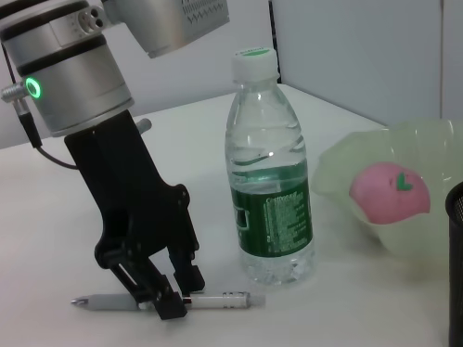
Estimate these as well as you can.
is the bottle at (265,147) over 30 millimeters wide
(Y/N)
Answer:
Y
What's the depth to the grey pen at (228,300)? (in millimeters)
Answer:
415 millimeters.
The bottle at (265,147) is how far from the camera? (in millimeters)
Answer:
I'd estimate 392 millimeters.
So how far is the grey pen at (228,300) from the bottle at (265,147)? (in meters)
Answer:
Around 0.118 meters, point to point.
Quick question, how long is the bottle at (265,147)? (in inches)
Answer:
Looks like 7.1 inches.
